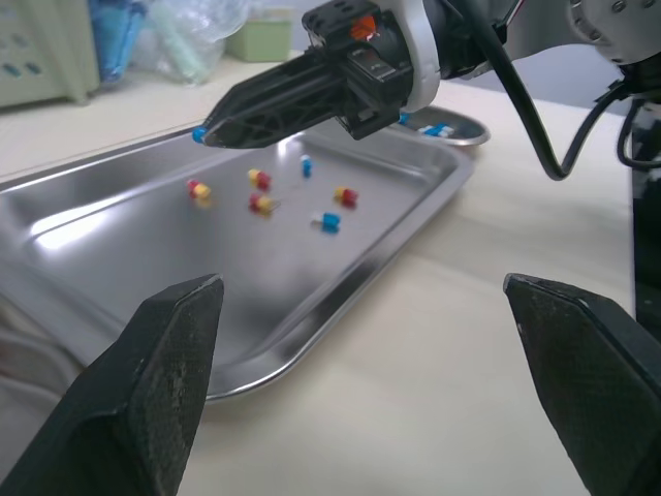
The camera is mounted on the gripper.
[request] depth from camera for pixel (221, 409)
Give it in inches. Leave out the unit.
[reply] 5.8
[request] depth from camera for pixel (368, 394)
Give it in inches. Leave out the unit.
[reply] 6.3
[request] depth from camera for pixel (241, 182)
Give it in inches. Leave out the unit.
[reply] 12.2
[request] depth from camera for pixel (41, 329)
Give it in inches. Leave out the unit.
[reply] 5.7
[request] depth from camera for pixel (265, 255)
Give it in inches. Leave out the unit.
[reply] 9.2
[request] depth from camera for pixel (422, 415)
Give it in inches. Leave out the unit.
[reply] 6.1
